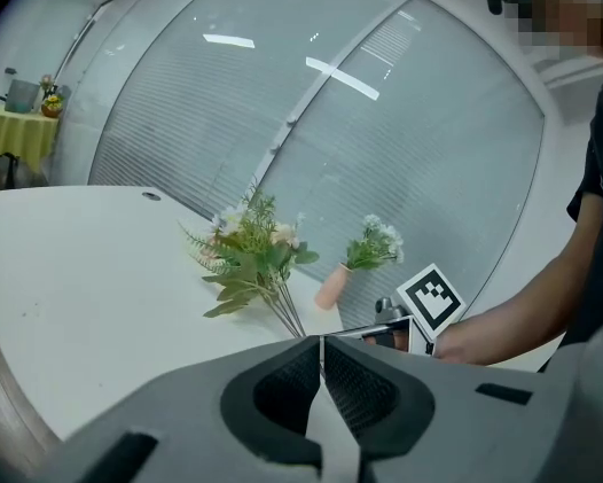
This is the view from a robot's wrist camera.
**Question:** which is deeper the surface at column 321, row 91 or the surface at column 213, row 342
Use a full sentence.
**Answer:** Given the surface at column 321, row 91 and the surface at column 213, row 342, the farther one from the lens is the surface at column 321, row 91.

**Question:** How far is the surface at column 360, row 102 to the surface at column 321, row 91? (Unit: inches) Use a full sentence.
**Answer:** In the real scene, the surface at column 360, row 102 and the surface at column 321, row 91 are separated by 5.5 inches, point to point.

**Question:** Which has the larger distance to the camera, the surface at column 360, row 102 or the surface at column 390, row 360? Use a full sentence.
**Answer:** Of the surface at column 360, row 102 and the surface at column 390, row 360, the camera is farther from the surface at column 360, row 102.

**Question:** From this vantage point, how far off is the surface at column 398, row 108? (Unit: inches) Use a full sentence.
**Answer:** From the viewpoint of this photo, the surface at column 398, row 108 is 18.8 inches away.

